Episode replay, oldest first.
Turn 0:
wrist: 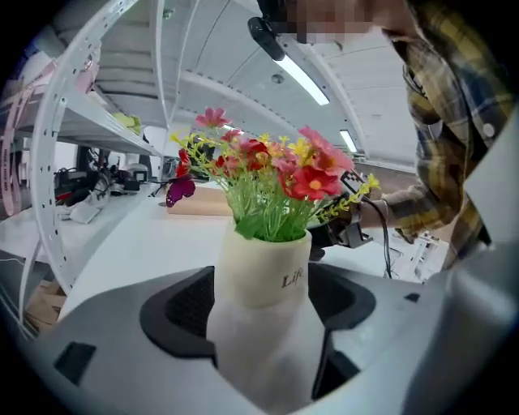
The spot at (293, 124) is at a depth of 3.28 meters.
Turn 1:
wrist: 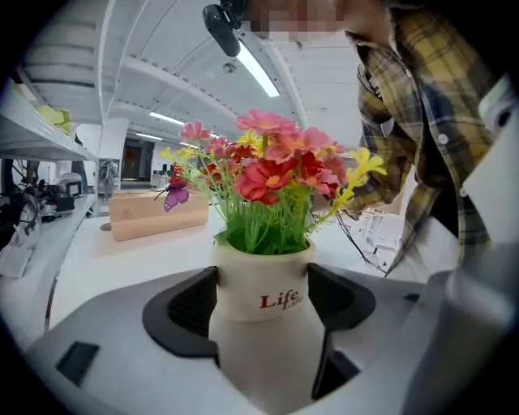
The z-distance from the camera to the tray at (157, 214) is 0.21 meters.
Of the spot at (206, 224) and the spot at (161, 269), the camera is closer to the spot at (161, 269).
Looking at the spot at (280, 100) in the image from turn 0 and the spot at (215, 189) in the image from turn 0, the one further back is the spot at (280, 100) in the image from turn 0.
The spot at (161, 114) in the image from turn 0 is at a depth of 0.87 meters.
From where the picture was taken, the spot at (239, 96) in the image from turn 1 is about 2.25 meters away.
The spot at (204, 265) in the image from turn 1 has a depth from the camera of 0.17 meters.
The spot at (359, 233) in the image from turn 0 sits 0.21 meters from the camera.
